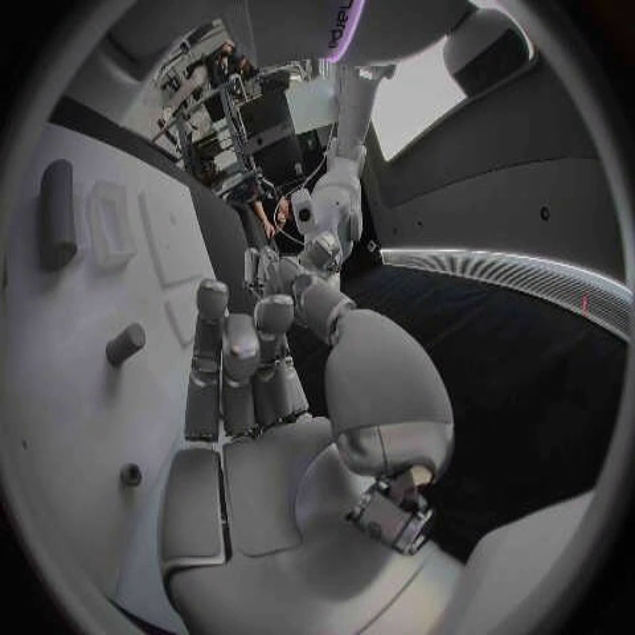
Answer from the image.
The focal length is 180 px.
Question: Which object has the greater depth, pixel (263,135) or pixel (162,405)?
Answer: Pixel (263,135).

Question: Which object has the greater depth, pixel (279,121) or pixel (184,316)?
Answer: Pixel (279,121).

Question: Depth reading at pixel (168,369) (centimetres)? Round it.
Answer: Roughly 15cm.

